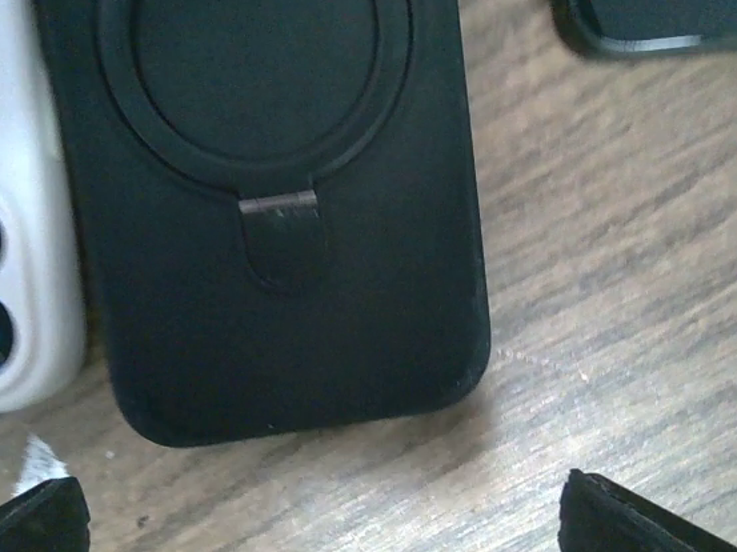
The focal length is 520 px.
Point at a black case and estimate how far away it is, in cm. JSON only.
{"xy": [268, 144], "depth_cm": 9.5}
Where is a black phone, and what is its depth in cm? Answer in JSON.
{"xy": [600, 24], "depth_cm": 9.9}
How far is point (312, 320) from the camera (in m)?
0.100
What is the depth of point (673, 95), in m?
0.106
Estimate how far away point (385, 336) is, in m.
0.101
